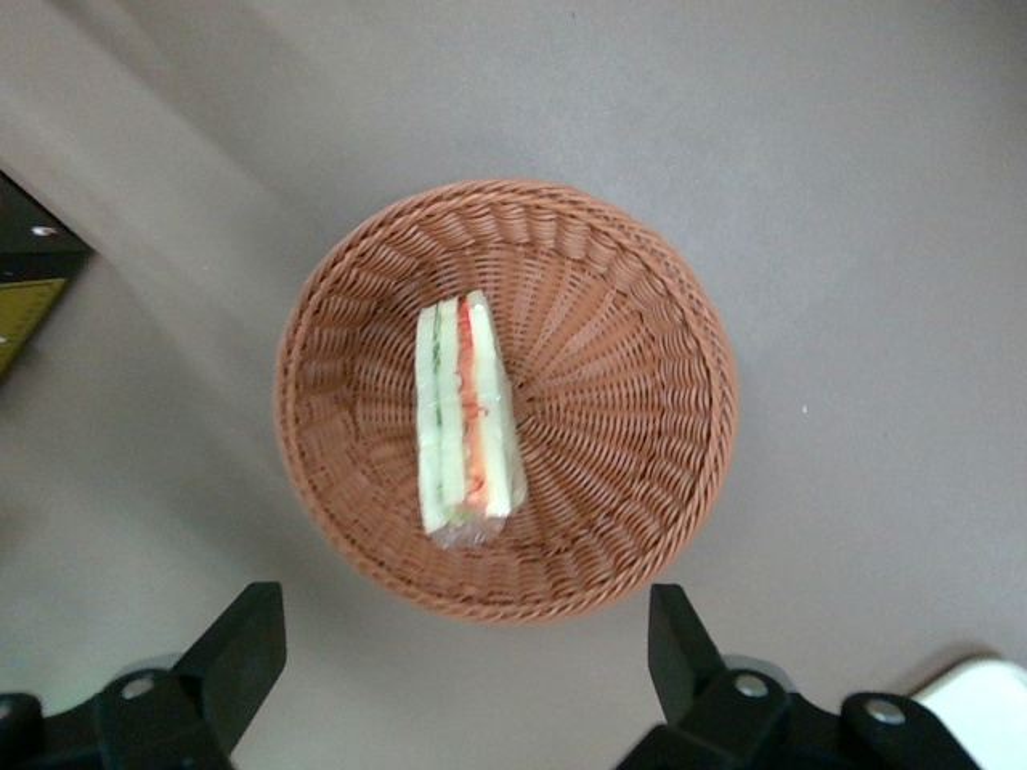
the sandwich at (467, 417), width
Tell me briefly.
The real width of the sandwich at (467, 417) is roughly 5.6 cm.
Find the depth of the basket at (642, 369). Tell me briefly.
Along the camera's viewing axis, the basket at (642, 369) is 42.4 cm out.
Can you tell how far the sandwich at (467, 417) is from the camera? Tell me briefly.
Along the camera's viewing axis, the sandwich at (467, 417) is 35.3 cm out.
